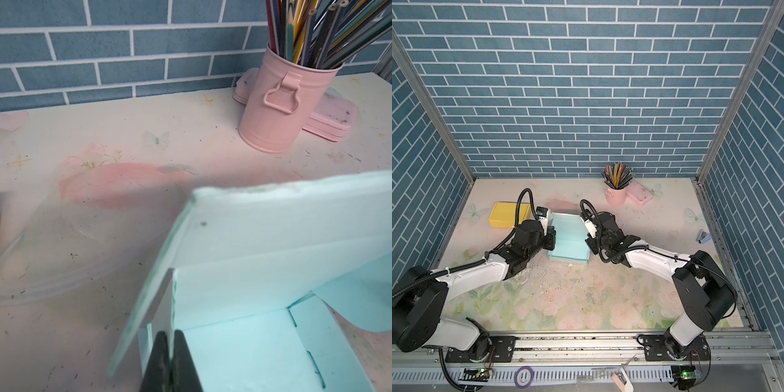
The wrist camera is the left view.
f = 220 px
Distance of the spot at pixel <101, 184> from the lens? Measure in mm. 281 millimeters
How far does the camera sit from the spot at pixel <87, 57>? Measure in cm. 36.4 centimeters
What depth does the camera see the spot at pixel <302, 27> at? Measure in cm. 28.7 centimeters
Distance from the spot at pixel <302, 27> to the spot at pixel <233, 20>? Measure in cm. 18.5 centimeters
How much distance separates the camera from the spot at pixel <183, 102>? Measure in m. 0.423 meters
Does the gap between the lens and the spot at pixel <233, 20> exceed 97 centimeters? No
